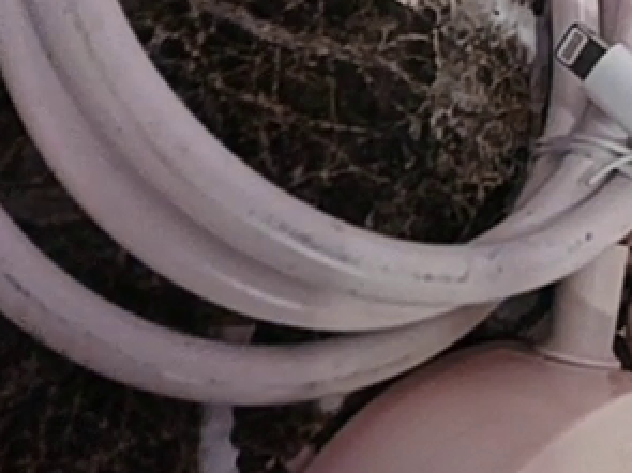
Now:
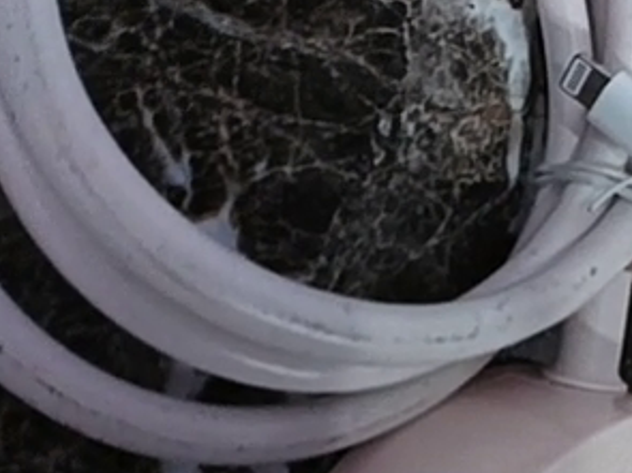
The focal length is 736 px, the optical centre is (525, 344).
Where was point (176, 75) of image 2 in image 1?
[217, 81]
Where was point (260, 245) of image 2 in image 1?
hidden
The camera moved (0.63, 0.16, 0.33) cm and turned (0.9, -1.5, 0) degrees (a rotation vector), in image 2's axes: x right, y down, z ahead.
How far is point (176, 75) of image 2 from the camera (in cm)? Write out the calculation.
Same point in image 1: (217, 81)
Lens distortion: too large to triangulate
Depth by eye ≈ 7.0 cm
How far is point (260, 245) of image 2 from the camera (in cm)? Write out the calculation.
Same point in image 1: hidden, so can't triangulate
Depth by eye ≈ 8.3 cm
